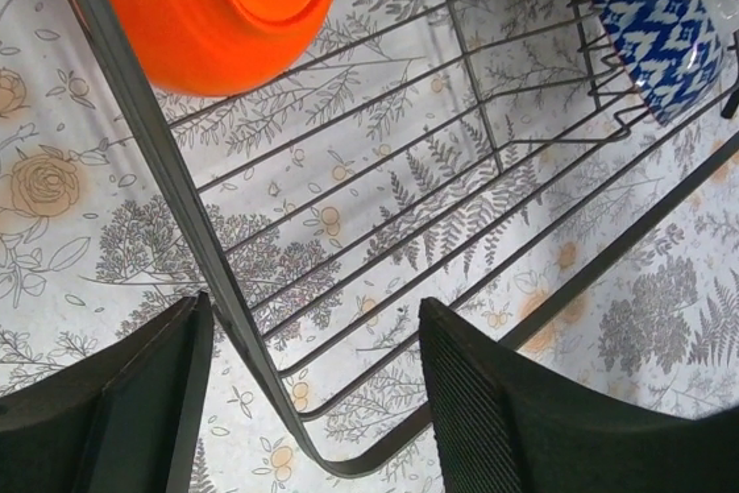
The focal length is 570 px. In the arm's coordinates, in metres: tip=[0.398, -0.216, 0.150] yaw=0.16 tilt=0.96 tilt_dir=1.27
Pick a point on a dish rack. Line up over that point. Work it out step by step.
Dish rack: pixel (409, 226)
Going straight down, the gripper lands at: (160, 259)
Offset right in the picture ≈ 0.149 m
Offset up in the picture ≈ 0.012 m
Picture right, in the arm's axes = (cos(yaw), sin(yaw)) = (cos(0.16), sin(0.16)) = (0.987, 0.159)
Picture up, in the arm's axes = (-sin(yaw), cos(yaw)) = (-0.159, 0.987)
Move = offset right × picture right + offset up × picture up = 0.149 × (0.987, 0.159) + 0.012 × (-0.159, 0.987) = (0.145, 0.036) m
Target = tip + move = (0.398, -0.216) + (0.145, 0.036) = (0.543, -0.180) m
Distance to move = √(0.145² + 0.036²) = 0.149 m
Lined up before the move (within 0.02 m)? 0.149 ≥ 0.02, so no
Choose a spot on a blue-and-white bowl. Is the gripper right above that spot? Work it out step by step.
Blue-and-white bowl: pixel (660, 28)
Going straight down, the gripper lands at: (160, 259)
Offset right in the picture ≈ 0.233 m
Offset up in the picture ≈ 0.117 m
Picture right, in the arm's axes = (cos(yaw), sin(yaw)) = (cos(0.16), sin(0.16)) = (0.987, 0.159)
Picture up, in the arm's axes = (-sin(yaw), cos(yaw)) = (-0.159, 0.987)
Move = offset right × picture right + offset up × picture up = 0.233 × (0.987, 0.159) + 0.117 × (-0.159, 0.987) = (0.211, 0.153) m
Target = tip + move = (0.398, -0.216) + (0.211, 0.153) = (0.609, -0.063) m
Distance to move = √(0.211² + 0.153²) = 0.261 m
Lined up (within 0.02 m)? 0.261 ≥ 0.02, so no
